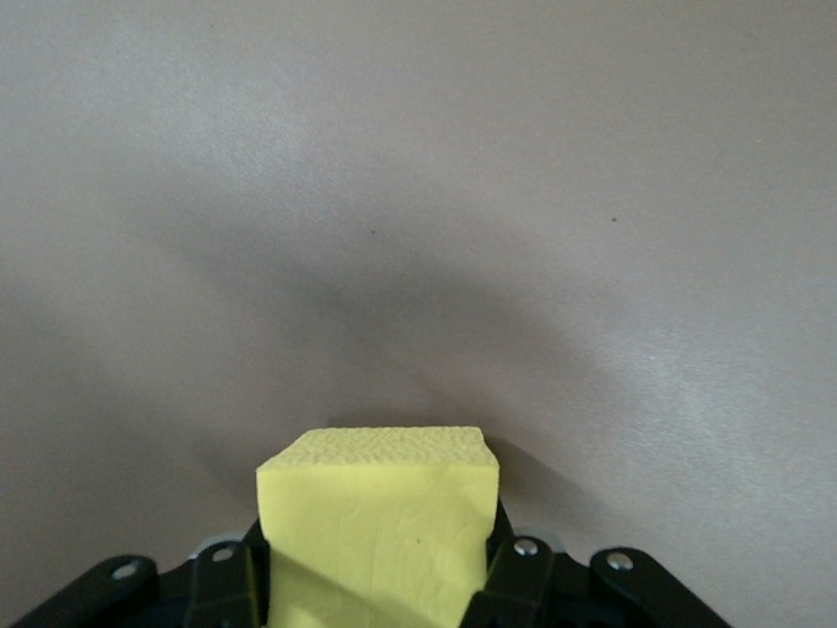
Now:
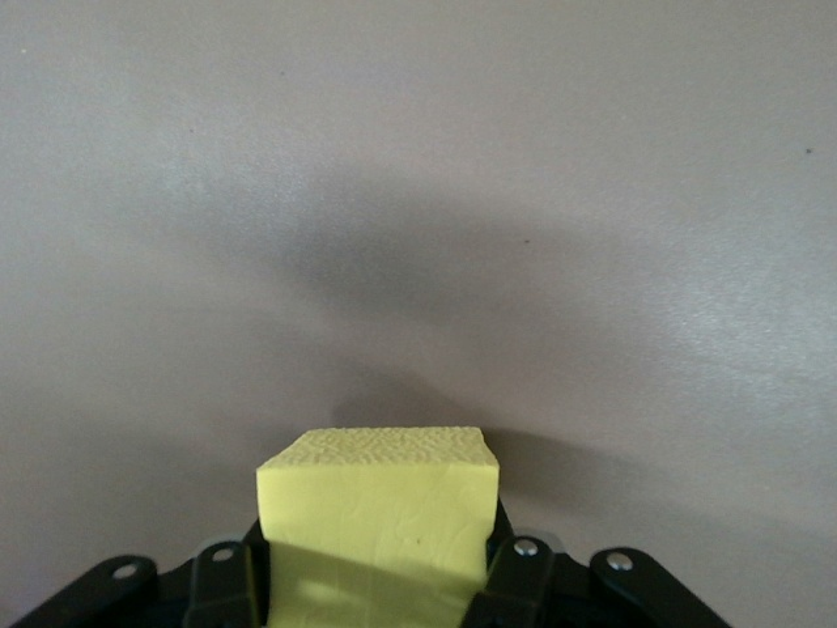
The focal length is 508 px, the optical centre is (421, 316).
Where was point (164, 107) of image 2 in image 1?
[98, 22]
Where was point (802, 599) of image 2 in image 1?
hidden
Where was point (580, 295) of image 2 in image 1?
[402, 290]
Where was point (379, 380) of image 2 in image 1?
[213, 320]
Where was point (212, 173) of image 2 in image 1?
[124, 94]
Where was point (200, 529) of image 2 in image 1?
[11, 420]
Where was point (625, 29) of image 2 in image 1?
[500, 74]
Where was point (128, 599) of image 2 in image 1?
on the gripper
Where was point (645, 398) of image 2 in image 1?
[431, 396]
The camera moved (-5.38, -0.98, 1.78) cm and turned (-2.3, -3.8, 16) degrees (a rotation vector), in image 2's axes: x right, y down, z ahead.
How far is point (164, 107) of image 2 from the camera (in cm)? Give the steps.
In image 1: (98, 22)
Lens distortion: small
Corrected for the turn = (98, 22) rotated by (2.3, 3.8, -16) degrees = (69, 103)
Parallax in x = 69 - 164 = -95 px
Pixels from centre = 69 - 421 = -352 px
Depth = (focal length * move right - pixels from centre * move ahead) / parallax = (508 * (-5.38) - (-352) * 1.78) / (-95) = (-2733.04 - (-626.56)) / (-95) = -2106.48 / (-95) = 22.2 cm
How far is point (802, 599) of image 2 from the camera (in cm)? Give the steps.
In image 1: hidden, so can't triangulate
Depth ≈ 16.5 cm
